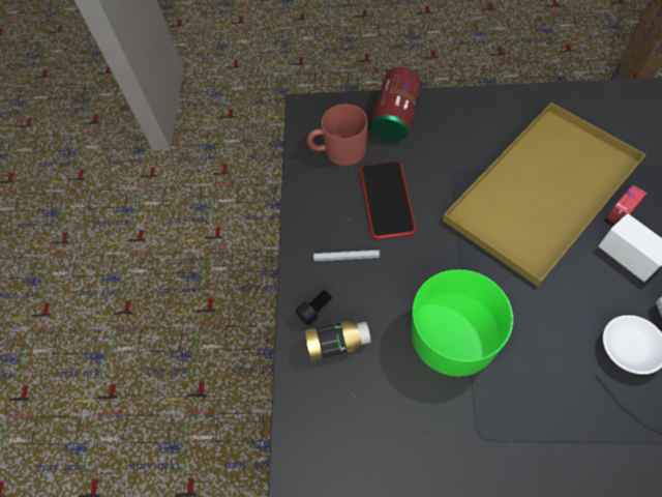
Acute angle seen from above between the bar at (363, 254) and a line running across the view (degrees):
2 deg
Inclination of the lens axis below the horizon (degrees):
61 deg
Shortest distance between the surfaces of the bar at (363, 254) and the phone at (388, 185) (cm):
2.4 cm
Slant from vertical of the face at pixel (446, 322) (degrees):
90 deg
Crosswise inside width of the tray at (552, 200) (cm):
17.3 cm
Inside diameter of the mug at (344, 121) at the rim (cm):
7.2 cm
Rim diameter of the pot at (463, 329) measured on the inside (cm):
12.7 cm
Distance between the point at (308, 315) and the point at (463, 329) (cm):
22.3 cm
